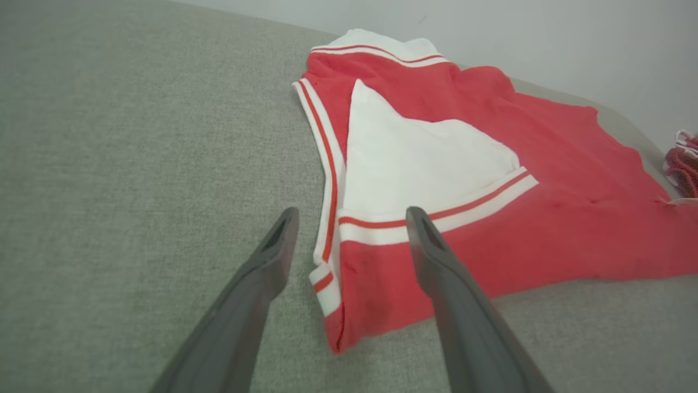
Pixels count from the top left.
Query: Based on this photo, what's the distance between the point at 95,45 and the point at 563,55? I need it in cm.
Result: 79.2
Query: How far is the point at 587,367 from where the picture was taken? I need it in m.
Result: 0.156
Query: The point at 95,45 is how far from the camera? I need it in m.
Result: 0.178
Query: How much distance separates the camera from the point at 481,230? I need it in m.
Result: 0.170
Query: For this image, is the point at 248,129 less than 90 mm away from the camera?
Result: No
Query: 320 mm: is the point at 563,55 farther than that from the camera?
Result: Yes
